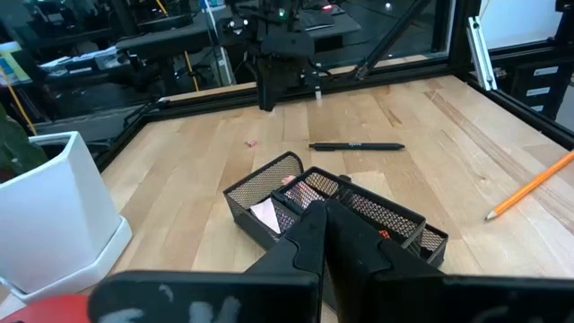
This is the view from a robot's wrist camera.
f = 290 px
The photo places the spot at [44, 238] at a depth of 27 cm.
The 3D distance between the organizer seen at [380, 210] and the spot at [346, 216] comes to 13 cm.
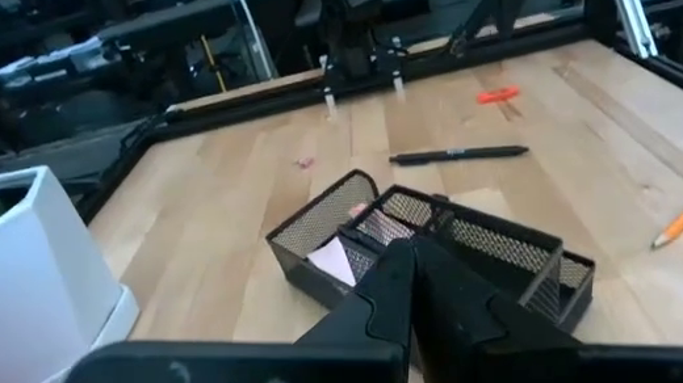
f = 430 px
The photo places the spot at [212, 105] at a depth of 76 cm.
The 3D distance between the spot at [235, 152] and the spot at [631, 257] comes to 49 cm.
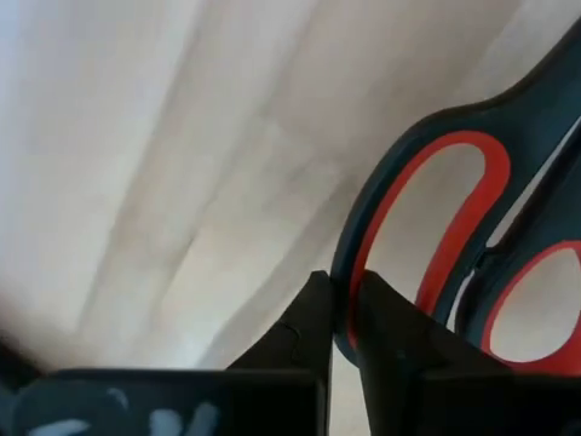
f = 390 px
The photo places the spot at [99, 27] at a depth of 14 cm.
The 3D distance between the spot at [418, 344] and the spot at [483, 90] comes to 9 cm.
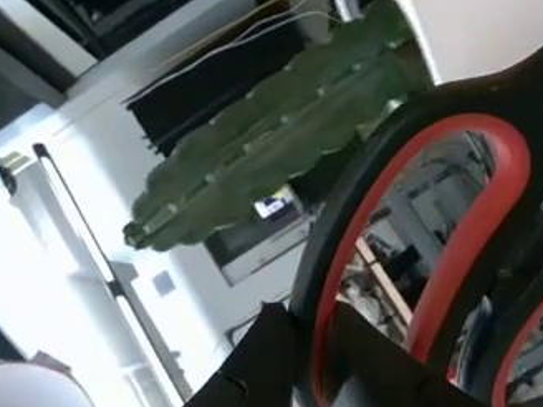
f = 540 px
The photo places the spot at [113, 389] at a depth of 350 cm.
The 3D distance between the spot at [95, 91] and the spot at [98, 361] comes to 255 cm.
